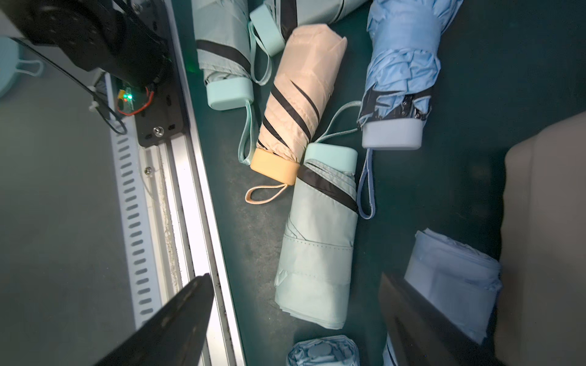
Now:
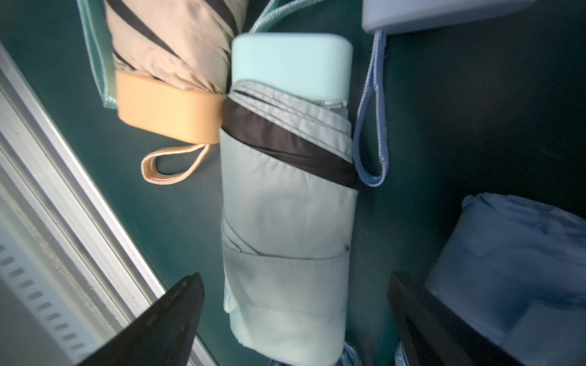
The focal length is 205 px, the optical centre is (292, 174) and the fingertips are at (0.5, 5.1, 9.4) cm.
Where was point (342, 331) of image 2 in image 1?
[346, 301]
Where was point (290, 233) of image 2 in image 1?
[323, 230]
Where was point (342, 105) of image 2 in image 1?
[352, 174]
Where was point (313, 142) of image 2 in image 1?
[338, 187]
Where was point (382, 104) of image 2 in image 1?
[371, 178]
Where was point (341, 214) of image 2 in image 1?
[348, 223]
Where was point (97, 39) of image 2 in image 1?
[252, 136]
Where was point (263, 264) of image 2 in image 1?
[307, 246]
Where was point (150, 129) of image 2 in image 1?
[265, 174]
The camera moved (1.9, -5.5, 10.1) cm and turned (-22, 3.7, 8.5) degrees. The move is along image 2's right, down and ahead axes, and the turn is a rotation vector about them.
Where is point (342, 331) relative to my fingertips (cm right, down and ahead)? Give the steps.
Same point in image 1: (346, 301)
Lens distortion: small
With the camera's turn undone = (346, 301) rotated by (22, -3.7, -8.5) degrees = (336, 202)
Disparity in y = 202 − 331 = -129 px
Pixels from centre = 202 − 174 = 28 px
Depth = (focal length × move down − pixels from centre × move ahead) / disparity = (205 × (-5.5) − 28 × 10.1) / (-129) = (-1127.5 − 282.8) / (-129) = -1410.3 / (-129) = 10.9 cm
Right of the camera ≈ 2.7 cm
Down from the camera ≈ 7.8 cm
Offset = (right, down, depth) − fingertips = (2.7, 7.8, 10.9) − (0.5, 5.1, 9.4) = (2.2, 2.7, 1.5) cm
Between the fingers? no
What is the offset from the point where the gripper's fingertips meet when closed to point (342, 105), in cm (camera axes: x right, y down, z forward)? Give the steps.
Same point in image 1: (352, 174)
Lens distortion: small, but non-square pixels can throw off triangulation
Depth by eye ≈ 8.6 cm
Right of the camera ≈ 2.1 cm
Down from the camera ≈ -2.7 cm
Offset = (right, down, depth) − fingertips = (2.1, -2.7, 8.6) − (0.5, 5.1, 9.4) = (1.6, -7.8, -0.8) cm
Between the fingers? no
